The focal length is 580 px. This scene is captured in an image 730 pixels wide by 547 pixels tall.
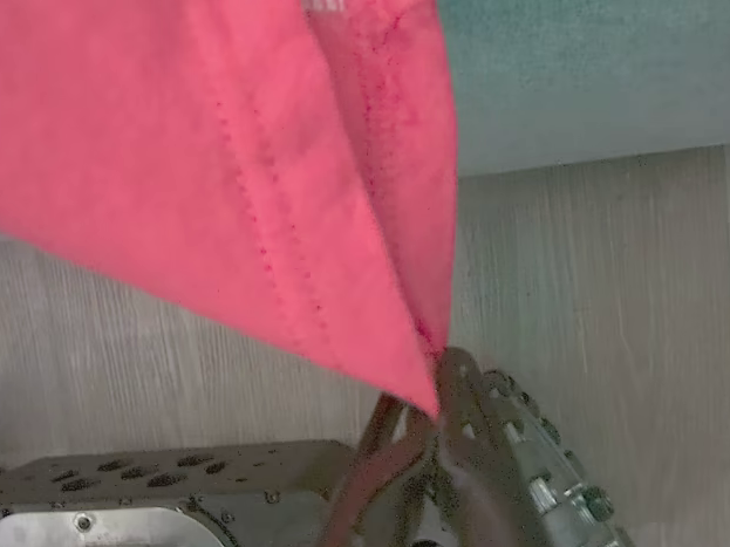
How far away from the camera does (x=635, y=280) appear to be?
37.0 centimetres

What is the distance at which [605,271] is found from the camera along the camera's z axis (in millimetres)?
372

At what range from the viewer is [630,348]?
14.53 inches

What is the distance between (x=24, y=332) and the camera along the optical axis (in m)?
0.45

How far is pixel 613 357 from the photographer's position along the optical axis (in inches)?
14.62

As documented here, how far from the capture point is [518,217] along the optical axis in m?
0.37

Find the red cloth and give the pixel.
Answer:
(83, 83)

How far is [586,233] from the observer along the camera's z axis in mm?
369

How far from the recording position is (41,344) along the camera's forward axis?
452 millimetres
